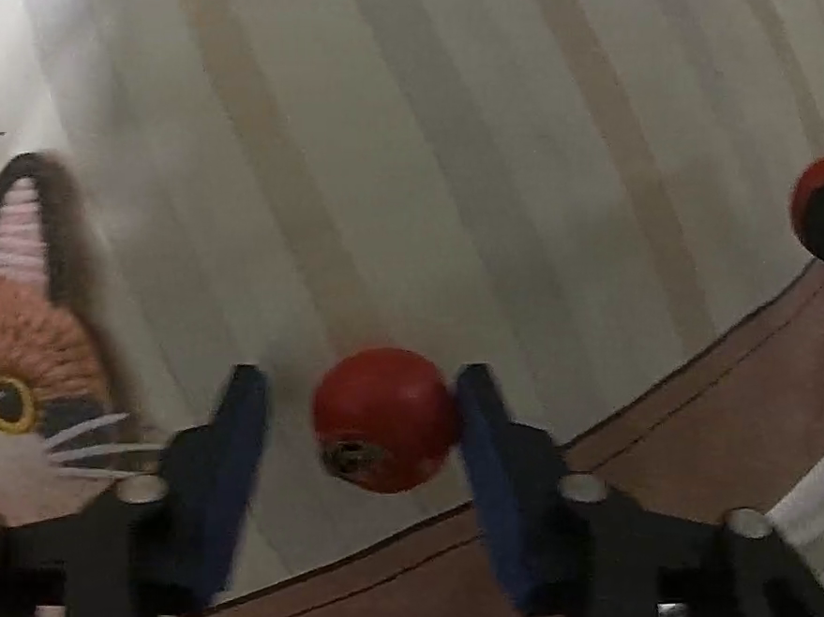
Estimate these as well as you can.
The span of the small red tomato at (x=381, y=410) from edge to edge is 29 mm.
